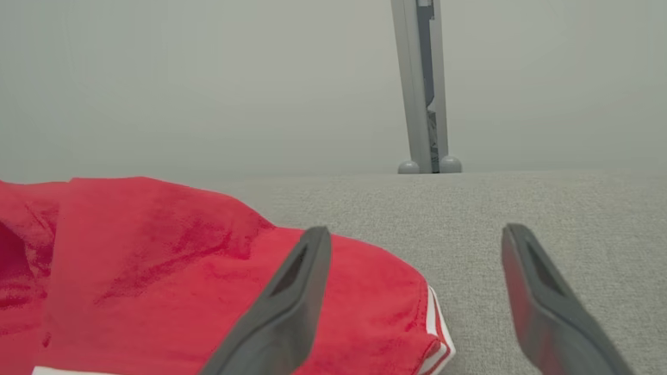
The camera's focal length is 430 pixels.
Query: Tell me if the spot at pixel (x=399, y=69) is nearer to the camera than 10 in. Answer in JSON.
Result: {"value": false}
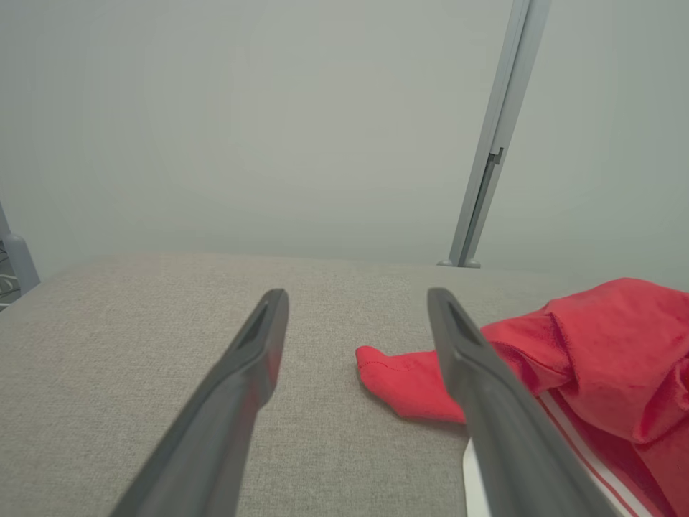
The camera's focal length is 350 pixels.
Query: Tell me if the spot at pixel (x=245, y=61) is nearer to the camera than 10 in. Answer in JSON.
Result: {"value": false}
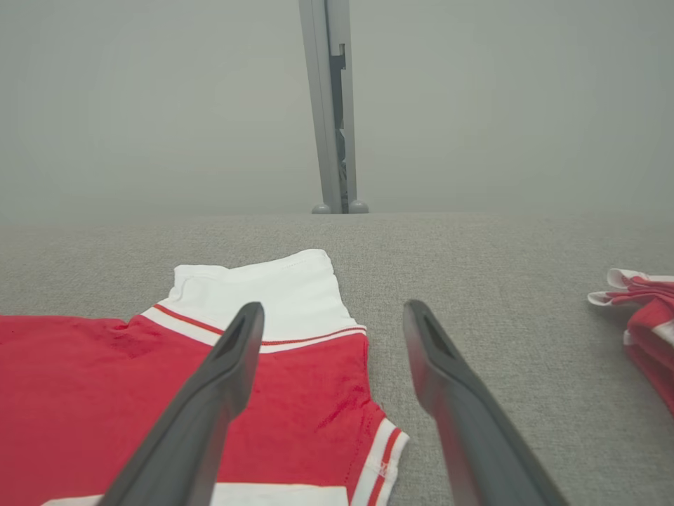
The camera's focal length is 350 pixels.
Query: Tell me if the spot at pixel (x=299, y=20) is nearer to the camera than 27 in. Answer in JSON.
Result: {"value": true}
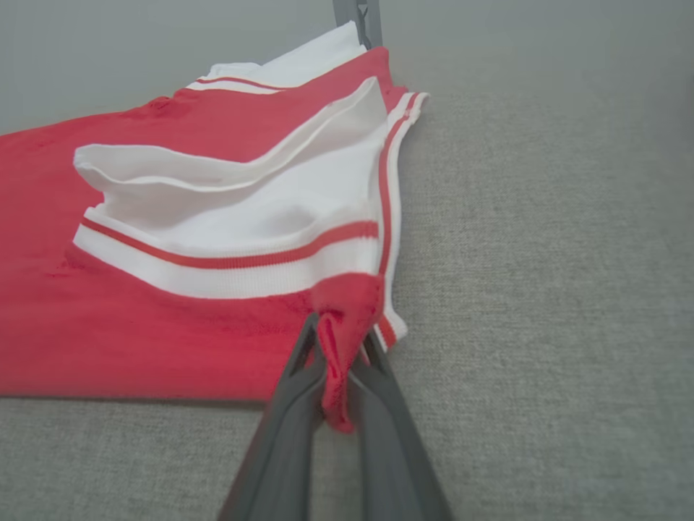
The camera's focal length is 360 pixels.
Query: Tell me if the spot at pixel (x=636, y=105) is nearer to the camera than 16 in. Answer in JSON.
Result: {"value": true}
